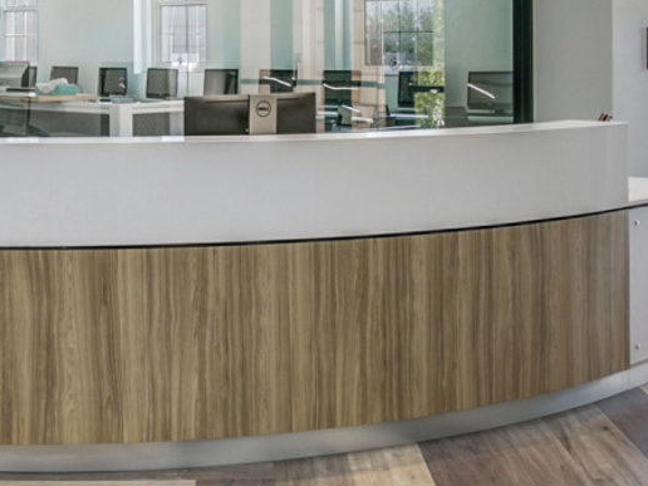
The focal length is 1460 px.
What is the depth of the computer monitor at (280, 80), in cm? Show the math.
Endpoints: (258, 80), (297, 80)
True span ≈ 21.3 cm
Apparent span = 297 − 258 = 39 px
Distance = focal length × true span ÷ apparent span = 1460 × 21.3 ÷ 39 = 797.4 cm
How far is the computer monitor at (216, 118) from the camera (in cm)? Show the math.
Endpoints: (183, 116), (249, 114)
True span ≈ 24.1 cm
Apparent span = √((249 − 183)² + (116 − 114)²) = 66 px
Distance = focal length × true span ÷ apparent span = 1460 × 24.1 ÷ 66 = 533.1 cm
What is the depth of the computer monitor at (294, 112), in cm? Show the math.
Endpoints: (296, 91), (296, 134)
True span ≈ 16.0 cm
Apparent span = 134 − 91 = 43 px
Distance = focal length × true span ÷ apparent span = 1460 × 16.0 ÷ 43 = 543.3 cm
